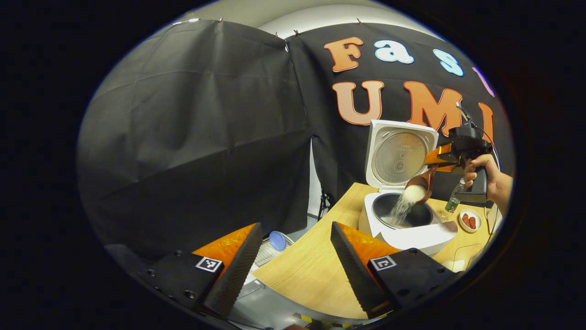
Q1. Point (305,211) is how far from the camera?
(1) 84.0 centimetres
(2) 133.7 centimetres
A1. (2)

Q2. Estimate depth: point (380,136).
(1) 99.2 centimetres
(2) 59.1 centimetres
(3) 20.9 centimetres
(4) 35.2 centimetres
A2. (4)

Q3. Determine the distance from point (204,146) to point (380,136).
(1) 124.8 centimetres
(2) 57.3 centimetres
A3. (2)

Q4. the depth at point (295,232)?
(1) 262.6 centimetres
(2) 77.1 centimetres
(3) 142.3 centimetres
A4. (3)

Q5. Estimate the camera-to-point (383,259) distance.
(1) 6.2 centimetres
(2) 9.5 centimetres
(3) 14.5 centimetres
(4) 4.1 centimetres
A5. (1)

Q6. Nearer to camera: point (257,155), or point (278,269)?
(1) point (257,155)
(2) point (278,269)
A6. (2)

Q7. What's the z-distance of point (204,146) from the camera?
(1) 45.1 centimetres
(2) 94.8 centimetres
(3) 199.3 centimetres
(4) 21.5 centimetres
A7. (1)

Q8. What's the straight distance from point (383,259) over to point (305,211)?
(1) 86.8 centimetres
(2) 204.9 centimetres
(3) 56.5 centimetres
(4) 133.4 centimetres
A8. (4)

